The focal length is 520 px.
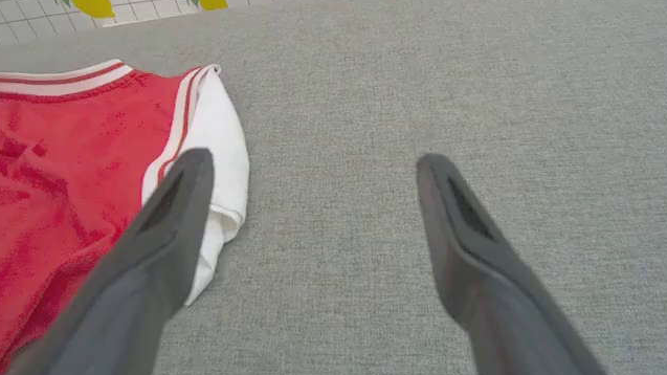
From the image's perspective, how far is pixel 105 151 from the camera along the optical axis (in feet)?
0.957

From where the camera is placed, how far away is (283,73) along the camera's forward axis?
1.135ft

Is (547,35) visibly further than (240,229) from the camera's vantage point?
Yes

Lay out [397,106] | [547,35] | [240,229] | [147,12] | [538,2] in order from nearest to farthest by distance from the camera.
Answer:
[240,229] → [397,106] → [547,35] → [538,2] → [147,12]

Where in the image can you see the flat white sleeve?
(224, 162)

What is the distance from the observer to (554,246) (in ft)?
0.732

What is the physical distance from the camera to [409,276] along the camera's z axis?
224mm

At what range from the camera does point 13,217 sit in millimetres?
266

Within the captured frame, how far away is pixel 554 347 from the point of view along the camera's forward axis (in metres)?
0.070

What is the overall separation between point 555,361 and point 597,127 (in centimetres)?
23.0

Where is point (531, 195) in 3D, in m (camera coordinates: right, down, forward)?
(0.089, 0.003, 0.243)

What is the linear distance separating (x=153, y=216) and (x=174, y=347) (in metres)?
0.154

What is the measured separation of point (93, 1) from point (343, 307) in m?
1.000

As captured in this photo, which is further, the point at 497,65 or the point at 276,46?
the point at 276,46

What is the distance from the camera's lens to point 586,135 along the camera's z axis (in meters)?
0.263

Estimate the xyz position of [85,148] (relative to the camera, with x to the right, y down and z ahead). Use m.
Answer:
(-0.146, -0.023, 0.294)

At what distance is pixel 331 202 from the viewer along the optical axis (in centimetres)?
25.8

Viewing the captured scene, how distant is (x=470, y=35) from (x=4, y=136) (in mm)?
312
